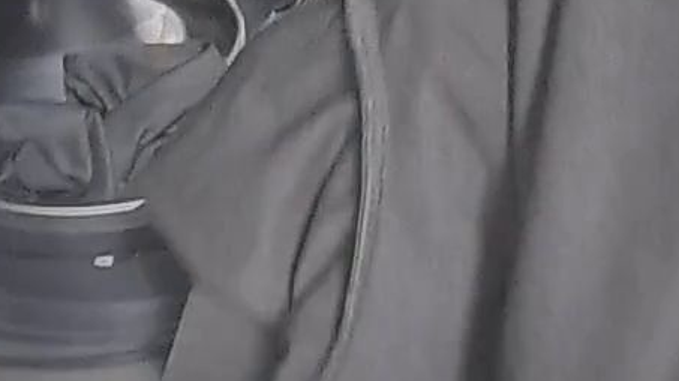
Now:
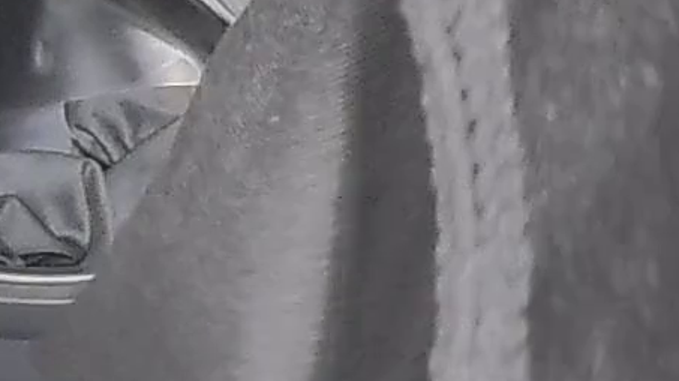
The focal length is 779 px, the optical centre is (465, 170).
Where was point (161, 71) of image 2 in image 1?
[146, 27]
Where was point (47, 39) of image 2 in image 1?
out of view
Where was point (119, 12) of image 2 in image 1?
out of view
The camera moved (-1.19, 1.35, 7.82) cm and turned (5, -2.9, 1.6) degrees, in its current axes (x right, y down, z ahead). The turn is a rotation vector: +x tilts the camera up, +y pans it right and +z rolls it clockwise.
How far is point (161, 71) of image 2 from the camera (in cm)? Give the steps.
Match in image 1: (146, 27)
Lens distortion: too large to triangulate
Depth by eye ~ 51.2 cm
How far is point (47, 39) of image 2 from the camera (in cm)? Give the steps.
Match in image 1: out of view, so can't triangulate
Depth by eye ~ 45.4 cm
